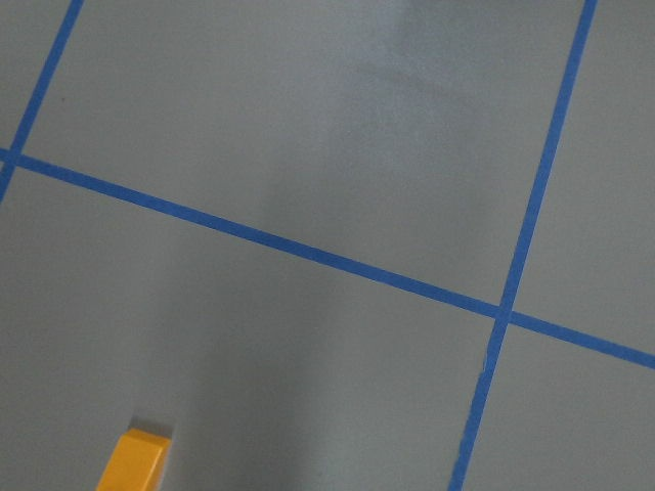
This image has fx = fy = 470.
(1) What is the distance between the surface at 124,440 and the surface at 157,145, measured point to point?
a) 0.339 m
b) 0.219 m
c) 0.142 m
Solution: b
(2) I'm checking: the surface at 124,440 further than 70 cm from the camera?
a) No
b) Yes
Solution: a
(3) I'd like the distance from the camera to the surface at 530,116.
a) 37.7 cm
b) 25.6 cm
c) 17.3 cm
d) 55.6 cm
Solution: a
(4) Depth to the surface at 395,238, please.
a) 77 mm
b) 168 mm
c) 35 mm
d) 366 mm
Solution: d
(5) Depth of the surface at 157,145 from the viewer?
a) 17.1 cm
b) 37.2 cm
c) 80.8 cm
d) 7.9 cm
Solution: b
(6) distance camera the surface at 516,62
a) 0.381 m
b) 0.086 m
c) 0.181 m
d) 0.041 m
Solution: a
